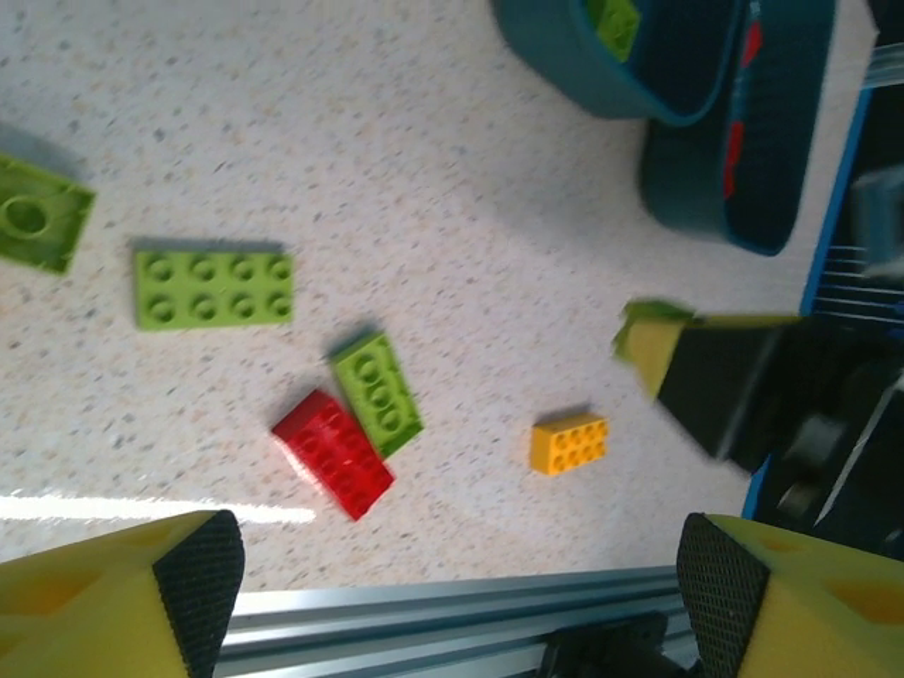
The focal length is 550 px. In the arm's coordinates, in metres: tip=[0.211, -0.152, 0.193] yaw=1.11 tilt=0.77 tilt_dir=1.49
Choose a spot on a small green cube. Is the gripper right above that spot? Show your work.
Small green cube: pixel (45, 208)
Going straight down, the gripper lands at: (168, 352)
Offset right in the image ≈ -0.037 m
Offset up in the image ≈ 0.058 m
Image right, in the arm's axes = (cos(yaw), sin(yaw)) = (cos(1.11), sin(1.11)) = (0.445, 0.896)
Image up, in the arm's axes = (-sin(yaw), cos(yaw)) = (-0.896, 0.445)
Move = offset right · image right + offset up · image up = -0.037 · (0.445, 0.896) + 0.058 · (-0.896, 0.445) = (-0.068, -0.007) m
Target = tip + move = (0.211, -0.152) + (-0.068, -0.007) = (0.143, -0.159) m
Distance to move = √((-0.068)² + (-0.007)²) = 0.068 m
Lined up (within 0.02 m)? 0.068 ≥ 0.02, so no
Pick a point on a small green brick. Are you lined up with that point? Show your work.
Small green brick: pixel (187, 290)
Going straight down, the gripper lands at: (168, 352)
Offset right in the image ≈ 0.007 m
Offset up in the image ≈ 0.027 m
Image right, in the arm's axes = (cos(yaw), sin(yaw)) = (cos(1.11), sin(1.11)) = (0.445, 0.896)
Image up, in the arm's axes = (-sin(yaw), cos(yaw)) = (-0.896, 0.445)
Move = offset right · image right + offset up · image up = 0.007 · (0.445, 0.896) + 0.027 · (-0.896, 0.445) = (-0.021, 0.018) m
Target = tip + move = (0.211, -0.152) + (-0.021, 0.018) = (0.190, -0.134) m
Distance to move = √((-0.021)² + 0.018²) = 0.028 m
Lined up (within 0.02 m)? 0.028 ≥ 0.02, so no
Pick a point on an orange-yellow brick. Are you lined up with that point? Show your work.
Orange-yellow brick: pixel (567, 444)
Going straight down, the gripper lands at: (168, 352)
Offset right in the image ≈ 0.239 m
Offset up in the image ≈ -0.099 m
Image right, in the arm's axes = (cos(yaw), sin(yaw)) = (cos(1.11), sin(1.11)) = (0.445, 0.896)
Image up, in the arm's axes = (-sin(yaw), cos(yaw)) = (-0.896, 0.445)
Move = offset right · image right + offset up · image up = 0.239 · (0.445, 0.896) + (-0.099) · (-0.896, 0.445) = (0.195, 0.170) m
Target = tip + move = (0.211, -0.152) + (0.195, 0.170) = (0.406, 0.018) m
Distance to move = √(0.195² + 0.170²) = 0.259 m
Lined up (within 0.02 m)? 0.259 ≥ 0.02, so no
